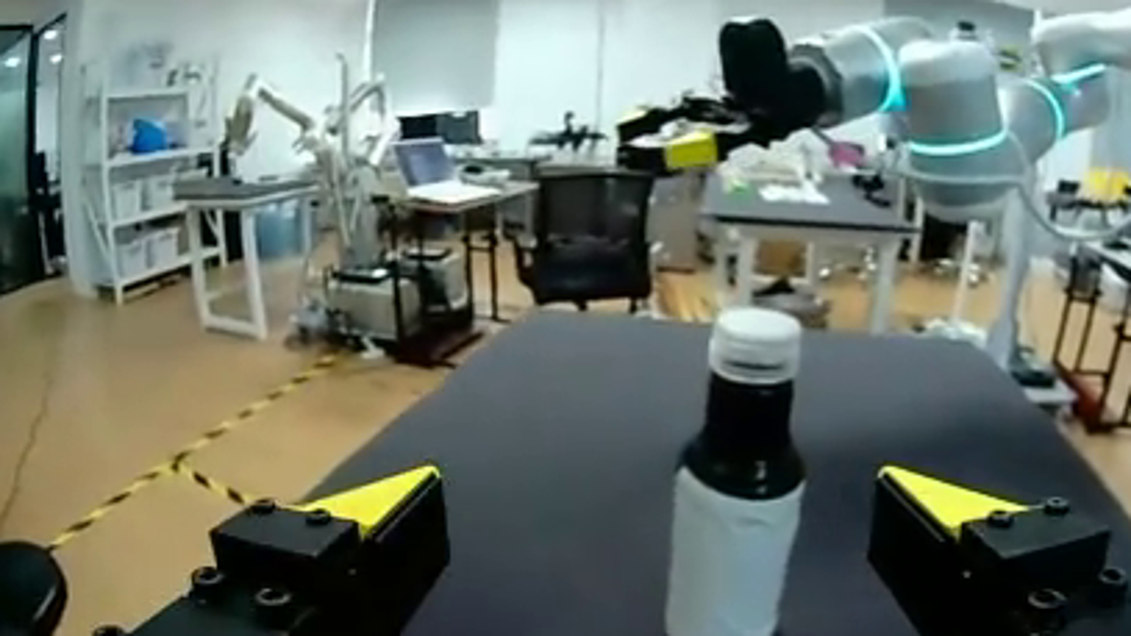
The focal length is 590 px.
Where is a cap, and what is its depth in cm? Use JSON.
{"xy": [754, 345], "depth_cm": 24.2}
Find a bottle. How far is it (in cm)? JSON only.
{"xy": [735, 512], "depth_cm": 24.4}
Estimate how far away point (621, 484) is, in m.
0.452
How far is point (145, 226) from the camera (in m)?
2.888
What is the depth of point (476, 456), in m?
0.475
